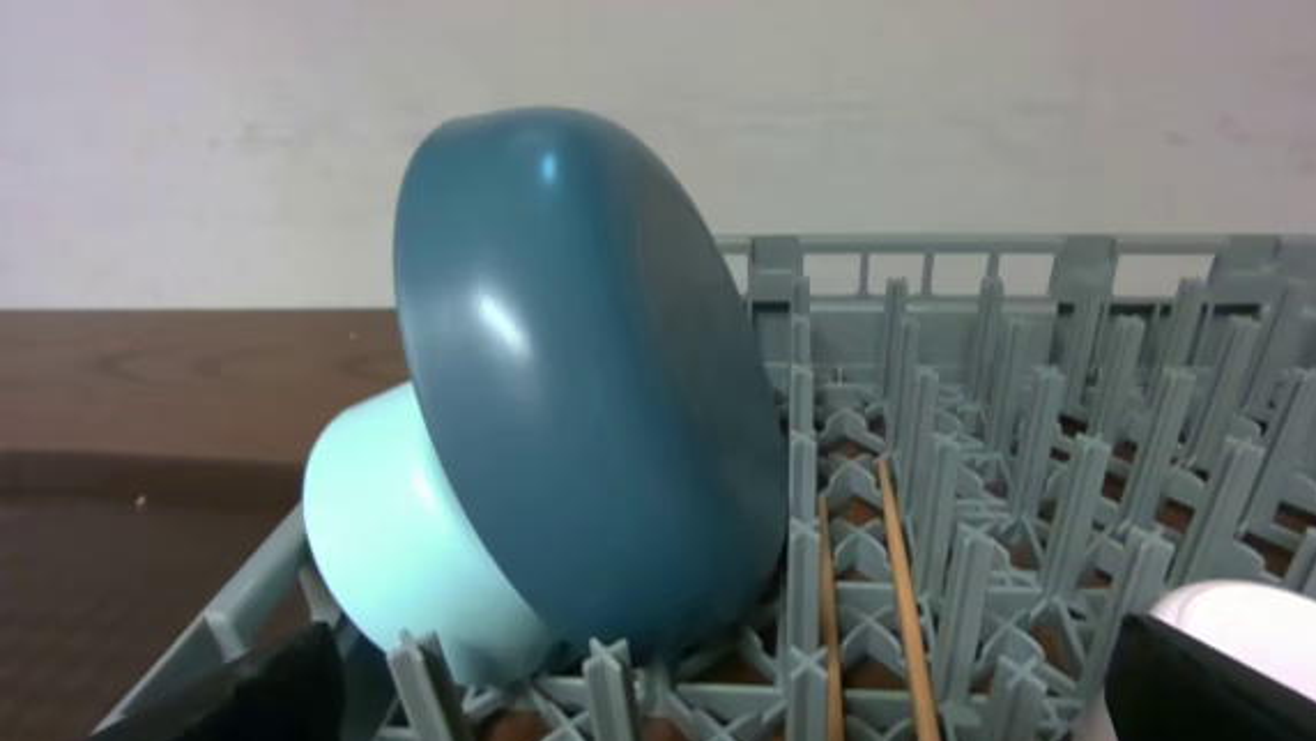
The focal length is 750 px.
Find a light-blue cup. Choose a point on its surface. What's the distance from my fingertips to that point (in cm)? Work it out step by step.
Where the fingertips would meet: at (727, 684), depth ≈ 9.5 cm
Light-blue cup: at (410, 574), depth ≈ 22.4 cm
Ahead = object depth − fingertip depth = 22.4 − 9.5 = 12.9 cm
Right of the fingertips ≈ -9.6 cm
Down from the fingertips ≈ 1.4 cm
Distance = √(ahead² + right² + down²) = √(12.9² + (-9.6)² + 1.4²) = 16.1 cm
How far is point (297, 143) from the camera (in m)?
0.581
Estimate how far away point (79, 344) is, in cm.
60.2
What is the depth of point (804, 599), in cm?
24.8
